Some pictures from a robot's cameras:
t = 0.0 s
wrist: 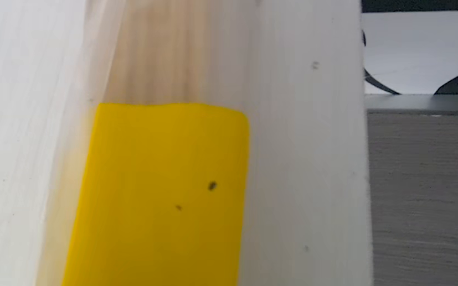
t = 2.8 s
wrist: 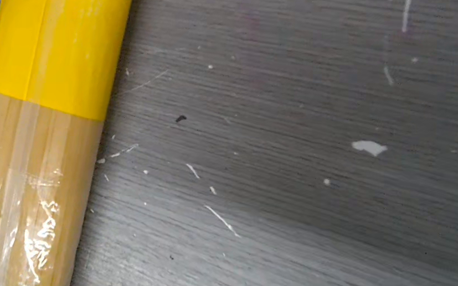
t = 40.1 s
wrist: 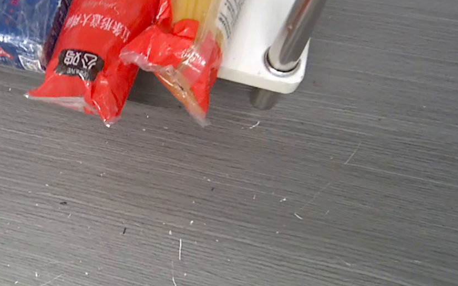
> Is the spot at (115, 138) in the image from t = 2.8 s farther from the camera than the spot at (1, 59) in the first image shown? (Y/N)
Y.
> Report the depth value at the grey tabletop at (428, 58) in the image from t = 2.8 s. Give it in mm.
184 millimetres.
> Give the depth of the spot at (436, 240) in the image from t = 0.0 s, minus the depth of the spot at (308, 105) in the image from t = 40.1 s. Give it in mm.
79 millimetres.
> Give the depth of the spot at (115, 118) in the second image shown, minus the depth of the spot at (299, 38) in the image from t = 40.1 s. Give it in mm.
-96 millimetres.
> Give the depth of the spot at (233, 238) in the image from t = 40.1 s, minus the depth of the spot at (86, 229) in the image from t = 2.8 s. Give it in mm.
144 millimetres.
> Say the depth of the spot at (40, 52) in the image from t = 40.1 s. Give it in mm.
267 millimetres.
